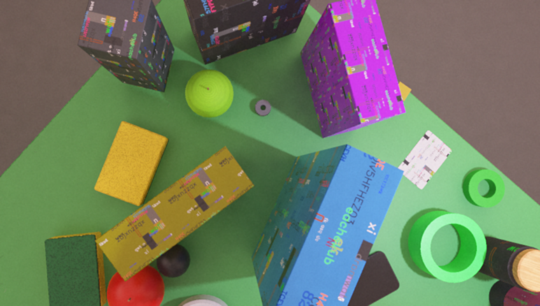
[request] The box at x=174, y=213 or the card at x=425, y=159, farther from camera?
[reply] the card
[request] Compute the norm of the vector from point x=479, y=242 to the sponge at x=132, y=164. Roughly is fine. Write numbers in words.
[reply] fifty-five centimetres
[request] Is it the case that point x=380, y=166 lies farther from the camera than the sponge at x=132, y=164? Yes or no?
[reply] no
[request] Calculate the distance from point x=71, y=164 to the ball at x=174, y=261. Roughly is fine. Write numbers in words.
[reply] twenty-two centimetres
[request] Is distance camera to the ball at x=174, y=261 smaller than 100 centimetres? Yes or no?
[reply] yes
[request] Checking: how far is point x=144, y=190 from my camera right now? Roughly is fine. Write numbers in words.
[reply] sixty-six centimetres
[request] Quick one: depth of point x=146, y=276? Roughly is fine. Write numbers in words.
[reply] sixty-two centimetres
